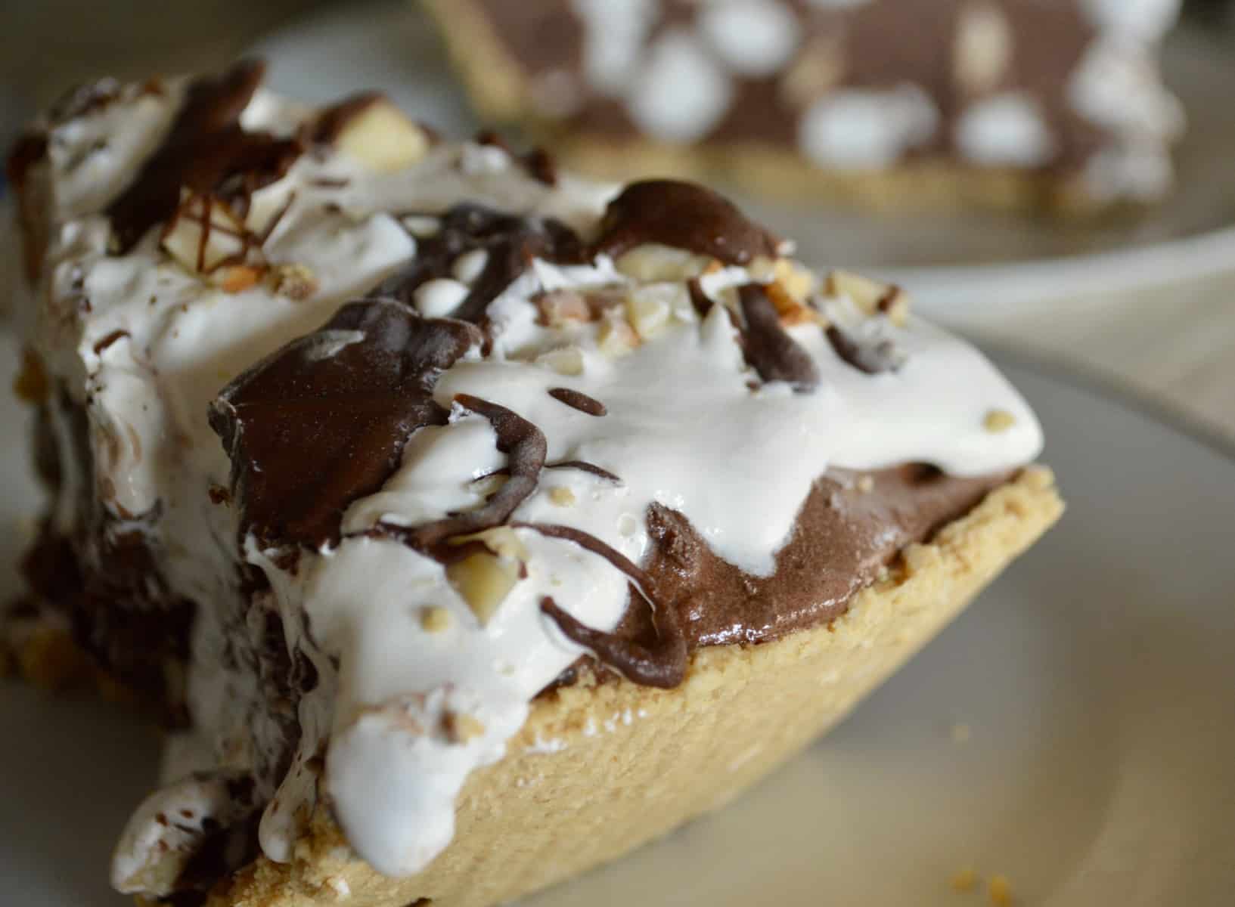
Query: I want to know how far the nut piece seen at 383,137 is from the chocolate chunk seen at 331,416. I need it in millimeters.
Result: 61 mm.
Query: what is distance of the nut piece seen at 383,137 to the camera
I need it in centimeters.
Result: 25 cm.
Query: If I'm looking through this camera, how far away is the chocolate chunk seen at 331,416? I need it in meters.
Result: 0.20 m.
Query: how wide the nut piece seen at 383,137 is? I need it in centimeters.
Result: 1 cm.
